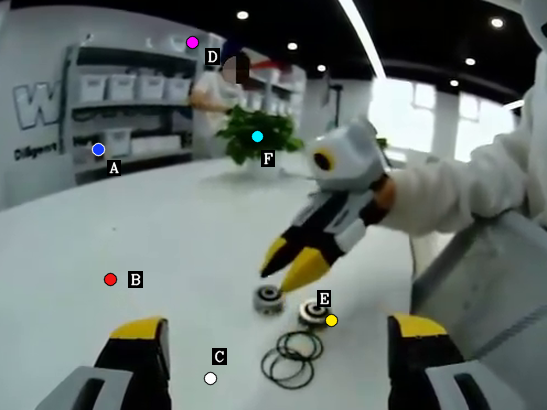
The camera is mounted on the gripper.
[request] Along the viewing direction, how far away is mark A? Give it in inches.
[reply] 73.6 in.
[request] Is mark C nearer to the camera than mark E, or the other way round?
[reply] Mark C.
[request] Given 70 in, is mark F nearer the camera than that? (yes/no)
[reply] Yes.
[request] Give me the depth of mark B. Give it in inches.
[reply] 11.5 in.
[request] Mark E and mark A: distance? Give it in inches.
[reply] 100.9 in.
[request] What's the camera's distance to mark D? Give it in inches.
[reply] 89.2 in.
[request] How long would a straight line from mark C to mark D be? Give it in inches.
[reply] 124.6 in.
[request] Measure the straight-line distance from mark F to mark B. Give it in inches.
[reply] 28.5 in.
